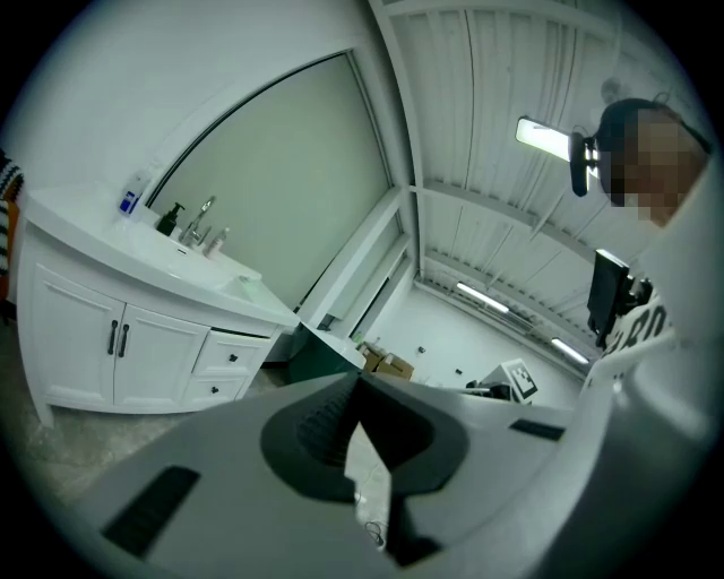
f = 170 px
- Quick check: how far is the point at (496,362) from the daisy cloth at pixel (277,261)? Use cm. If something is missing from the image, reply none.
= none
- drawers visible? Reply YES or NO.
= YES
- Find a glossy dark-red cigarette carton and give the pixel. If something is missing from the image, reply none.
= none
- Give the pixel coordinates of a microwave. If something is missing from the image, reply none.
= none
